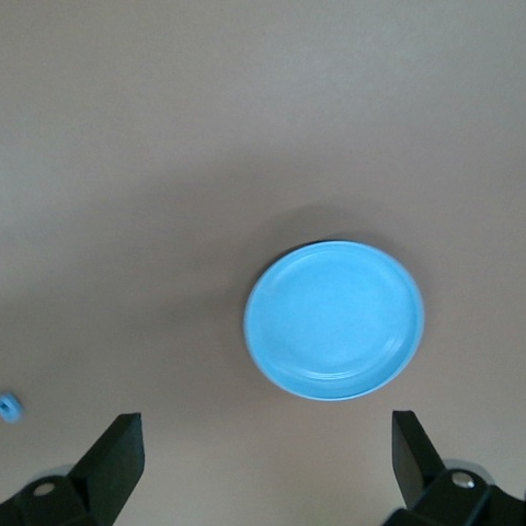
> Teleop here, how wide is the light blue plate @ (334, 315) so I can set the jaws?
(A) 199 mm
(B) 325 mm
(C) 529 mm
A
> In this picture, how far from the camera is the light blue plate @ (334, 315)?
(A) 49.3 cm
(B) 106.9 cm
A
